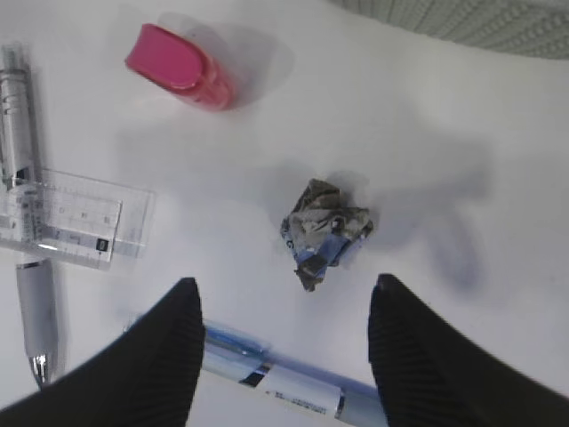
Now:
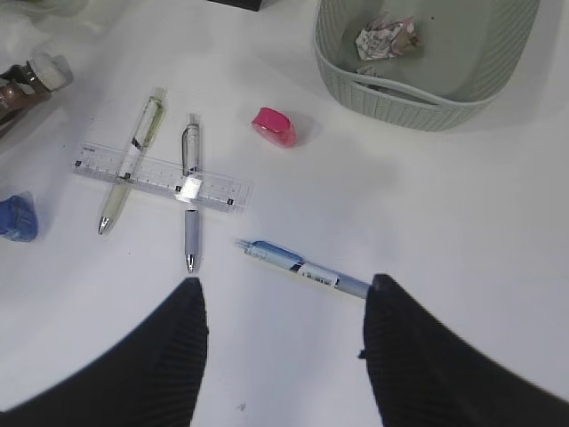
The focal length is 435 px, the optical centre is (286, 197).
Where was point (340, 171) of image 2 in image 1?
[336, 158]
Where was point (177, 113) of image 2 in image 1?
out of view
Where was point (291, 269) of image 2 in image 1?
[244, 381]
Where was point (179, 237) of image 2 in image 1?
[18, 312]
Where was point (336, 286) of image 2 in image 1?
[338, 416]
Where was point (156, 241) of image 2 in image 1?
out of view
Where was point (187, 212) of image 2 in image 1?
[19, 269]
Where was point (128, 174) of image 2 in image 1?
out of view
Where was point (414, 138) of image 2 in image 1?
[506, 70]
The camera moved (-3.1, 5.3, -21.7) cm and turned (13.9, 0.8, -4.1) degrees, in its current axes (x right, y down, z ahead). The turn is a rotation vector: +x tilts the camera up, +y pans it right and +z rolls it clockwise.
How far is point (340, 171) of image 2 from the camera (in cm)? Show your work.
Same point in image 1: (336, 158)
Lens distortion: small
Corrected for the turn = (336, 158) rotated by (-13.9, -0.8, 4.1) degrees = (329, 268)
Disparity in y = 268 - 171 = 97 px
Pixels from centre = 268 - 197 = 71 px
Depth = (focal length × move down - pixels from centre × move ahead) / disparity = (435 × 5.3 - 71 × (-21.7)) / 97 = (2305.5 - (-1540.7)) / 97 = 3846.2 / 97 = 39.7 cm
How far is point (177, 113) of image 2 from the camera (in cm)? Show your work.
Same point in image 1: out of view, so can't triangulate
Estimated depth ≈ 42.5 cm
